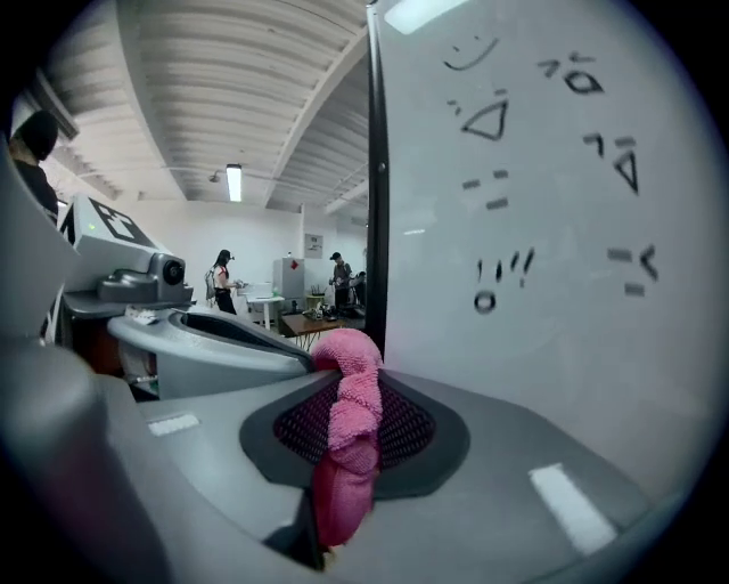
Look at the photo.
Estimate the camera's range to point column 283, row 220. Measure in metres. 3.44 metres
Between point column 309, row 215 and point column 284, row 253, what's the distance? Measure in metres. 1.03 metres
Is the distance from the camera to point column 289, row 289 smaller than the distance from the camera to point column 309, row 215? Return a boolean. True
